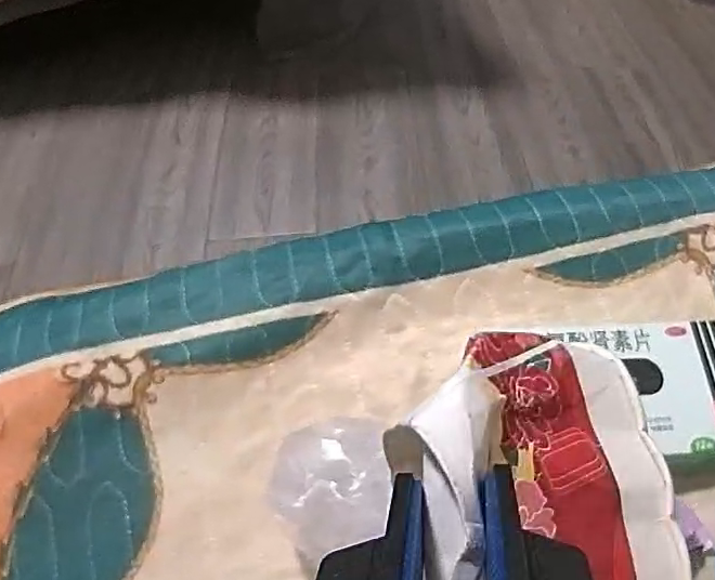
**Work out how far the red-and-cream wrapper at (566,471) is from the camera's viewpoint. Roughly is fine. Don't use digits.**
six inches

**Work out how far the point at (22,333) is from the camera's viewpoint. Roughly is fine. Don't use digits.**
thirteen inches

**Work out how far the quilted mat at (56,482) is from the camera's viewpoint. Roughly is fine. Don't use digits.**
eleven inches

**Work out how far the point at (21,73) is from the camera's viewpoint. Roughly is fine. Don't use digits.**
thirty-seven inches

**Work out how far the point at (59,522) is from the camera's viewpoint. Roughly is fine. Don't use digits.**
eleven inches

**Work out how far the point at (322,193) is from the camera's viewpoint. Roughly is fine. Don't use digits.**
twenty-nine inches

**the depth at the point at (260,144)? Roughly is fine. Don't use digits.**
thirty-one inches

**Tell me if the point at (433,107) is nearer to the camera than 40 inches. (yes/no)**
yes

